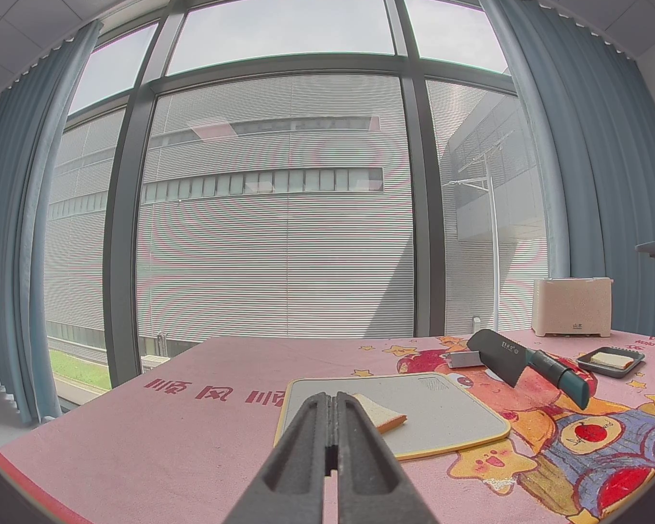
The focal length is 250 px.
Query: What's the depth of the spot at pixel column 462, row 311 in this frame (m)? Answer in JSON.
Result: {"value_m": 1.010}
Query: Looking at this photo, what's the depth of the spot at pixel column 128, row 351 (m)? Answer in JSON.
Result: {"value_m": 1.034}
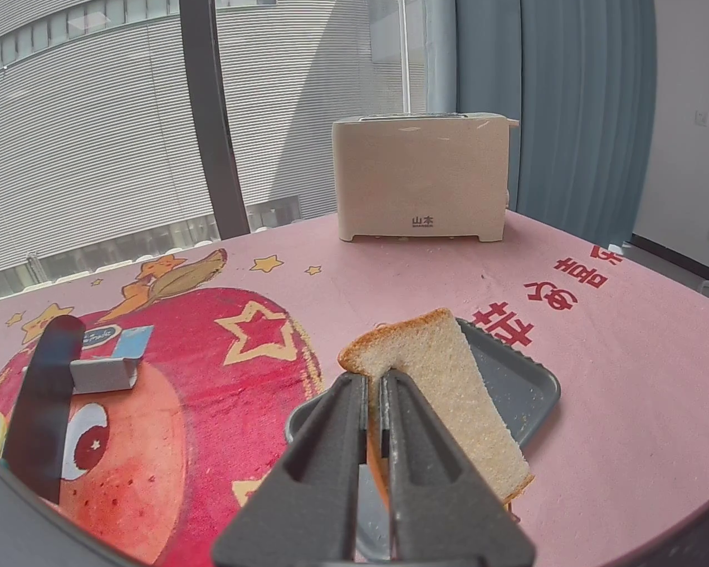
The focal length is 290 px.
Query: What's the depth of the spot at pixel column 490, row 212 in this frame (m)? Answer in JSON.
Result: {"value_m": 0.340}
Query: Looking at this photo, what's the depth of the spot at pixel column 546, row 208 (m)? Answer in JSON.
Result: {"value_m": 0.976}
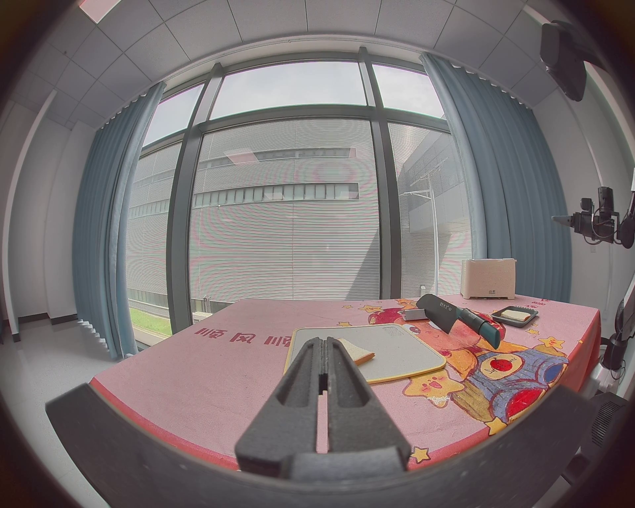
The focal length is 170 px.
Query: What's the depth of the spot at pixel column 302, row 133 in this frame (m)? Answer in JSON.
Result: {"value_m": 1.089}
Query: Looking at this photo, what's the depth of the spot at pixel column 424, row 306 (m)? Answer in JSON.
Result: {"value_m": 0.422}
